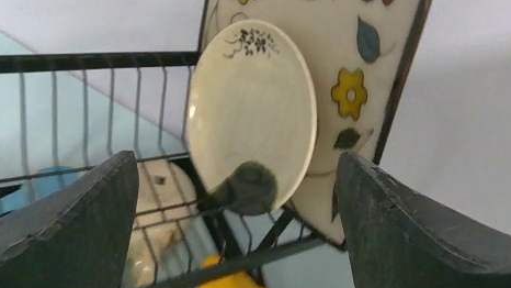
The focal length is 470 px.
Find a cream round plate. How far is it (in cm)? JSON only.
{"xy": [251, 96], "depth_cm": 38.1}
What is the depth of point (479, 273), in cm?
5.9
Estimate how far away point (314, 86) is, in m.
0.339
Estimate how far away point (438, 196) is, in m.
0.580
